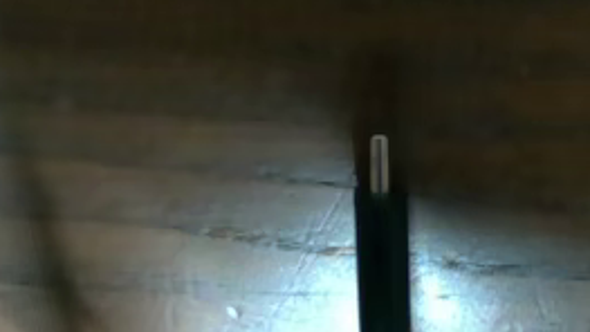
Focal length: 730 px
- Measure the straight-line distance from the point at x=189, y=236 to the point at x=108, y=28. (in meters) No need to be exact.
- 0.03 m.
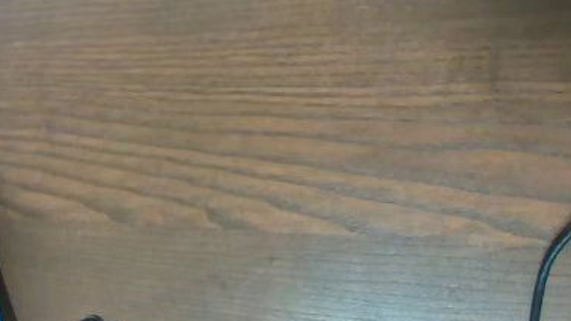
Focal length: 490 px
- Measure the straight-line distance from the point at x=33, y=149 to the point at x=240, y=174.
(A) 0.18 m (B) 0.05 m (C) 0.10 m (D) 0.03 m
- A
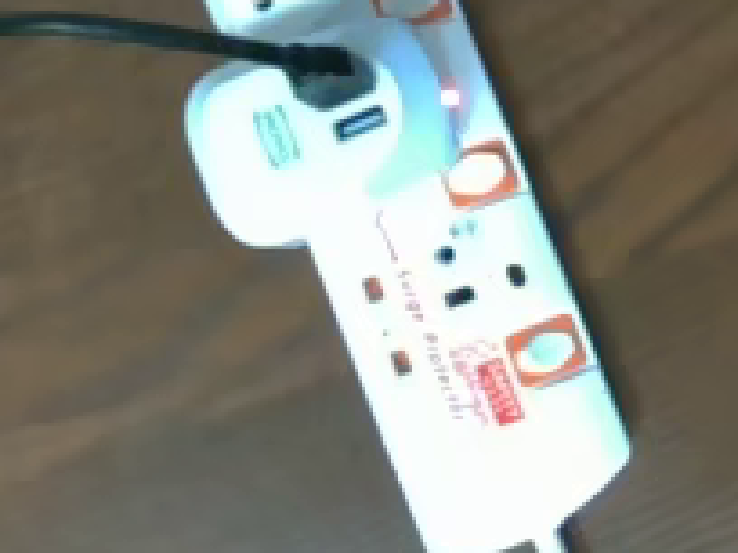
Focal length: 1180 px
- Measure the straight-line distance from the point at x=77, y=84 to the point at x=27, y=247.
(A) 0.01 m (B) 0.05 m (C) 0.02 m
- B
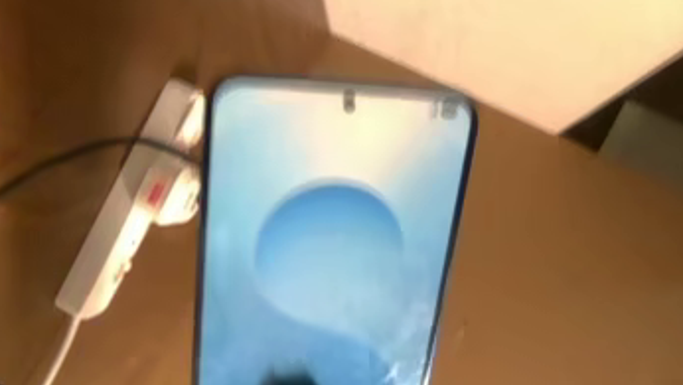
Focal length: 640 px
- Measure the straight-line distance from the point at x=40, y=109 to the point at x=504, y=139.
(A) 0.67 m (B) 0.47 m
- A
